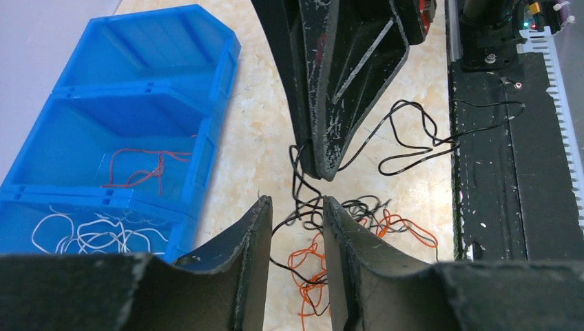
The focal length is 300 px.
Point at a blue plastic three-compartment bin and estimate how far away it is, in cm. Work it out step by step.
Pixel: (130, 118)
Endpoints: (39, 113), (214, 157)
Span in pixels = √((214 − 39)² + (157 − 113)²) = 180 px
Real span ≈ 25.2 cm
Depth = focal length × real span / span in pixels = 300 × 25.2 / 180 = 42.0 cm
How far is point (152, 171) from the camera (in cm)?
47.0
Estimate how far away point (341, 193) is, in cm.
39.2
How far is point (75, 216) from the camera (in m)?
0.413
